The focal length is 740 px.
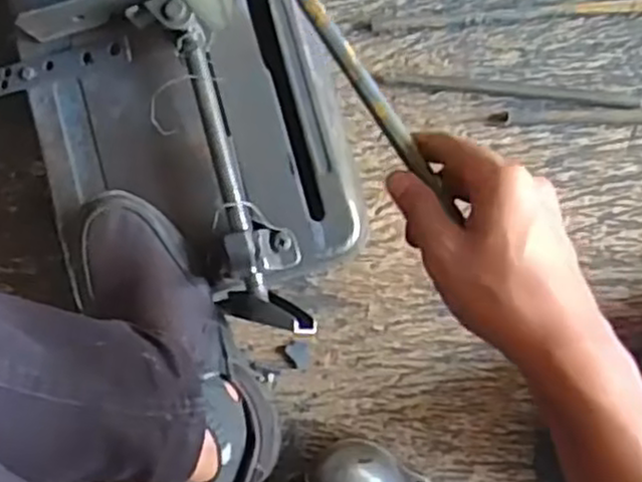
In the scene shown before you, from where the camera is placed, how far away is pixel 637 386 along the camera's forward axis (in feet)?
1.073

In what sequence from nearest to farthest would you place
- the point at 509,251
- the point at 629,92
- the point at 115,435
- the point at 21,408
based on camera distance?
the point at 509,251, the point at 21,408, the point at 115,435, the point at 629,92

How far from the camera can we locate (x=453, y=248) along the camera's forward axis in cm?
34.6

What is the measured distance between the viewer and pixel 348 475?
24.18 inches

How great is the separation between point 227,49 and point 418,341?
1.007 ft

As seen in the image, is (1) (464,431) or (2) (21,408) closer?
(2) (21,408)

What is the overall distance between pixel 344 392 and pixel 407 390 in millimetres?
57

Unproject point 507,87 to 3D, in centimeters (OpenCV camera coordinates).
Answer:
(16.7, -13.7, 66.7)

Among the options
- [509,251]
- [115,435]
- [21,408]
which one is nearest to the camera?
[509,251]

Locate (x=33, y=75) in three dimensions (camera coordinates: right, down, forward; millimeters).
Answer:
(-254, -146, 642)

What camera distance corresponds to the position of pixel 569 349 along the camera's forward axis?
31.5 centimetres

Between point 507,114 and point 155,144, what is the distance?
311mm

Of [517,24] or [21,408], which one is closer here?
[21,408]

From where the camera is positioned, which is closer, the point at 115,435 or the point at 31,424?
the point at 31,424

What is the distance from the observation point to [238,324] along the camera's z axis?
0.694 m

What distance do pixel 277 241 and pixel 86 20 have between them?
24.5 cm

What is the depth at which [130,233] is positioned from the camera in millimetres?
571

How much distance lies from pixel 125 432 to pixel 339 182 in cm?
26.4

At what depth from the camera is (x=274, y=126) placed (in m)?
0.621

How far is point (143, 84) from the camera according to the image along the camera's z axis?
0.628m

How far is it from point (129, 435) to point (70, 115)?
30.8 cm

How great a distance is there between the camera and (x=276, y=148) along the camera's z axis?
0.620 m

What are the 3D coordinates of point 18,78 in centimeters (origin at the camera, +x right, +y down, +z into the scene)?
(-26.7, -14.3, 64.3)
